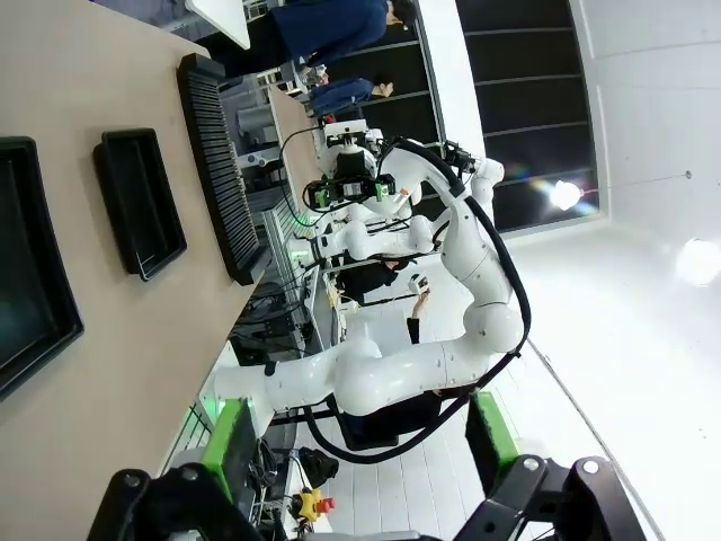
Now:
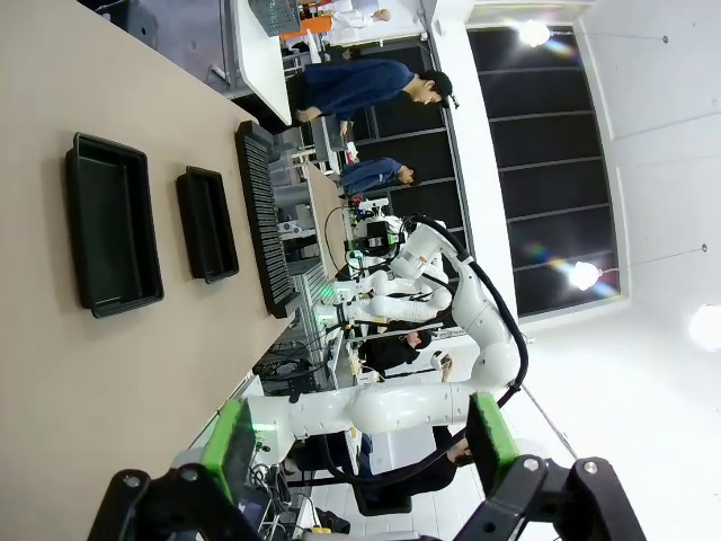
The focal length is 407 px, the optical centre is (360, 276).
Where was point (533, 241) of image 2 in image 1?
[511, 157]
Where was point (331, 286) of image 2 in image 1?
[304, 215]
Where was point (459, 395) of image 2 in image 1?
[453, 364]
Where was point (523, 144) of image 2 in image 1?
[500, 59]
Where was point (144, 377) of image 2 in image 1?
[81, 432]
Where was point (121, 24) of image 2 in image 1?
out of view
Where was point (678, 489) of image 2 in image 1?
[663, 421]
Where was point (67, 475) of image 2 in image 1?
out of view
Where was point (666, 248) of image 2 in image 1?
[648, 171]
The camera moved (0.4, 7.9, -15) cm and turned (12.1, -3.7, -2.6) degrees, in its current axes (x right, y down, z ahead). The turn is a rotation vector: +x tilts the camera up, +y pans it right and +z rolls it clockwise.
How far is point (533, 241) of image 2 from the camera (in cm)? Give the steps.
Same point in image 1: (511, 157)
Lens distortion: too large to triangulate
Depth by eye ≈ 555.2 cm
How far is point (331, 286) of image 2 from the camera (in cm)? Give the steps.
Same point in image 1: (304, 215)
Lens distortion: small
Without the rotation = (304, 215) rotated by (-12.1, 3.7, 2.6) degrees = (332, 300)
Parallax in y = 300 − 286 = 14 px
Pixels from centre = 300 − 276 = 24 px
Depth = (focal length × move down − pixels from centre × move ahead) ÷ parallax = (407 × 7.9 − 24 × (-15)) ÷ 14 = (3215.3 − (-360)) ÷ 14 = 3575.3 ÷ 14 = 255.4 cm
